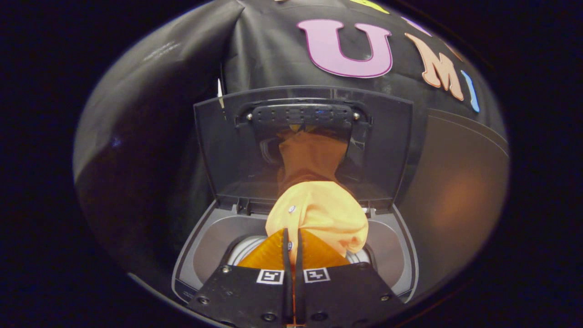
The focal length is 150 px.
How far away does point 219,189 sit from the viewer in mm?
245

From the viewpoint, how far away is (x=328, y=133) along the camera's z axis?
0.182 metres

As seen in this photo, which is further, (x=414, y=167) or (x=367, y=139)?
(x=414, y=167)

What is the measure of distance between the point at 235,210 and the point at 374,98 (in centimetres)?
30.1

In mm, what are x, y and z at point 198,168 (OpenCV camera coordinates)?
(-241, -4, 314)

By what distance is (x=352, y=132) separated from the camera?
0.181 meters

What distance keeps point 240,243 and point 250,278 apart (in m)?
0.236

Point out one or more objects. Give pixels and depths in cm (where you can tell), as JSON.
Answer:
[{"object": "lid", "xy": [387, 150], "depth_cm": 19.2}, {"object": "dark handle bar", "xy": [300, 114], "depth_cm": 16.8}, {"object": "orange garment", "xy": [319, 214]}, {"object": "washer", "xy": [200, 255], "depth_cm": 15.4}, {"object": "black booth wall", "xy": [150, 114]}]

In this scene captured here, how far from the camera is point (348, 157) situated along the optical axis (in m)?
0.204

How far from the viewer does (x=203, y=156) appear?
0.208 metres

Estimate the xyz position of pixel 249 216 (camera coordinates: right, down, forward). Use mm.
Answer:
(-81, 94, 242)

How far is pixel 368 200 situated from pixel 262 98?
25.1 cm

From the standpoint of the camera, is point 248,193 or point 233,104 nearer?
point 233,104

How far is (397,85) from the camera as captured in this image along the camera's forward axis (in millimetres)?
299

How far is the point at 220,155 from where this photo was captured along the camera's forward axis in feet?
0.687

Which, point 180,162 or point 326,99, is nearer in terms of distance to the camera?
point 326,99

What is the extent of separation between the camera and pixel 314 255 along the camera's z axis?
8.7cm

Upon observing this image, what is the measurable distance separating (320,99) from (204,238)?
11.12 inches
